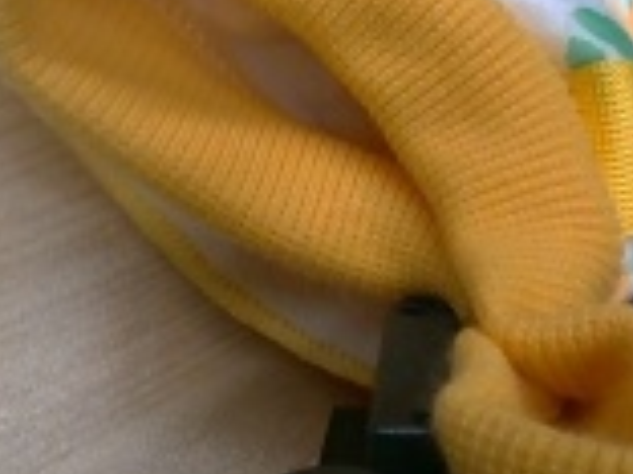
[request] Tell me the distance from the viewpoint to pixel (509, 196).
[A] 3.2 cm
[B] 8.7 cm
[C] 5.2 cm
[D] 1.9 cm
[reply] [B]
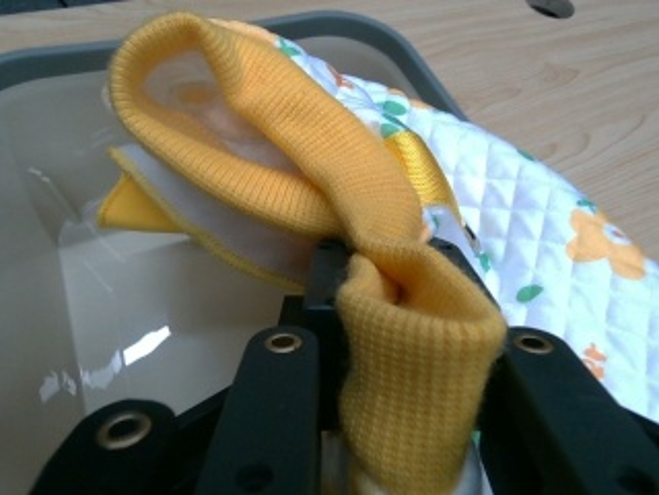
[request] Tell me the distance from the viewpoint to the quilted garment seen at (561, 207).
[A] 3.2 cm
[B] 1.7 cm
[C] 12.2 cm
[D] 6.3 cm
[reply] [C]
